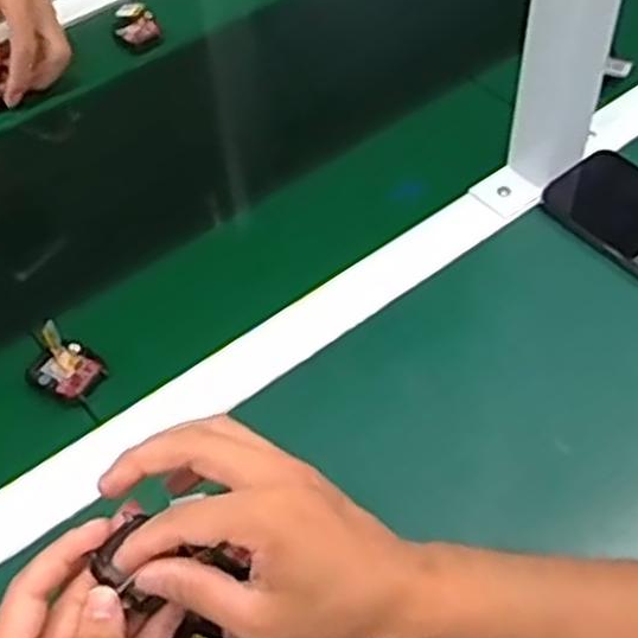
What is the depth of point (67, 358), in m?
0.57
